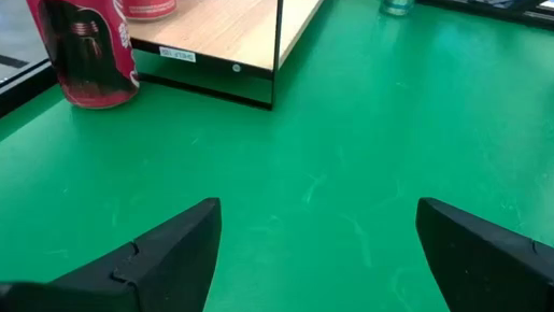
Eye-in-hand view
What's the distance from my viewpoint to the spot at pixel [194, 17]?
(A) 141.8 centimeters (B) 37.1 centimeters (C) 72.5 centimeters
B
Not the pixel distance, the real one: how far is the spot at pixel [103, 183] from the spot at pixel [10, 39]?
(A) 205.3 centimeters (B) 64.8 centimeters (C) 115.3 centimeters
A
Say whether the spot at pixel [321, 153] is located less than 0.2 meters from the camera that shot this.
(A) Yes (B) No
B
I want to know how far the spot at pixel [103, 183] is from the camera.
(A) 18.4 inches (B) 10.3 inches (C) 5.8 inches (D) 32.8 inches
B
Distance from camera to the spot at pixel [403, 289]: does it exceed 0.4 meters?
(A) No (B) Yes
A
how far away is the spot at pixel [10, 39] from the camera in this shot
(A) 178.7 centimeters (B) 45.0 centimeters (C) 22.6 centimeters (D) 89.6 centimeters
A
